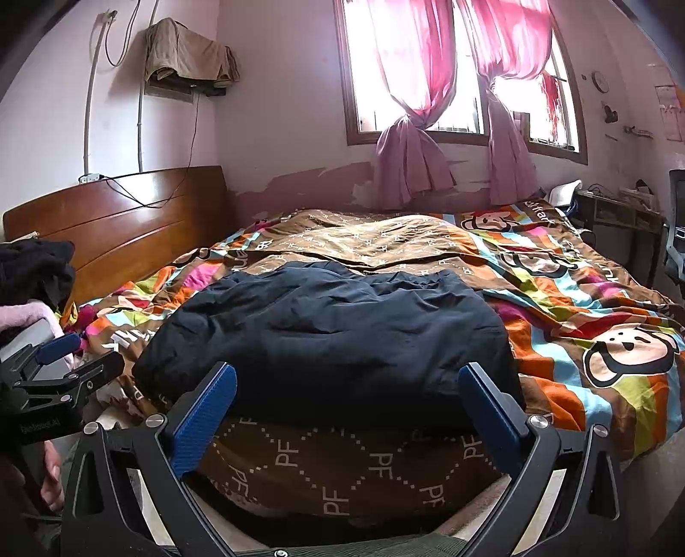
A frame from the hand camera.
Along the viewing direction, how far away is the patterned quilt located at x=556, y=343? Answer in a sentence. The patterned quilt located at x=556, y=343 sits 39.0 cm from the camera.
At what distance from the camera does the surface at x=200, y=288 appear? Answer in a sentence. The distance between the lens and the surface at x=200, y=288 is 77.7 cm.
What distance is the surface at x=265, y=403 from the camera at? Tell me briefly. The surface at x=265, y=403 sits 26.2 cm from the camera.
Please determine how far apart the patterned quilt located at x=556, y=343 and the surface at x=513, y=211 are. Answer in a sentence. The vector from the patterned quilt located at x=556, y=343 to the surface at x=513, y=211 has a length of 115.4 cm.
